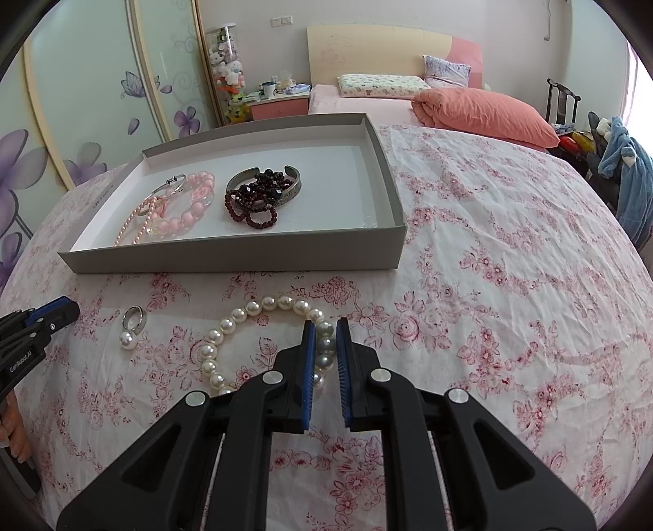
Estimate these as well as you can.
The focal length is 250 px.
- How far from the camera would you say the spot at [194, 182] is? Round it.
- 23 centimetres.
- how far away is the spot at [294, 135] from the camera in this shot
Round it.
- 27 centimetres.
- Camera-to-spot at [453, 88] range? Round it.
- 93 centimetres.
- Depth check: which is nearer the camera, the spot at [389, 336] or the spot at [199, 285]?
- The spot at [389, 336].
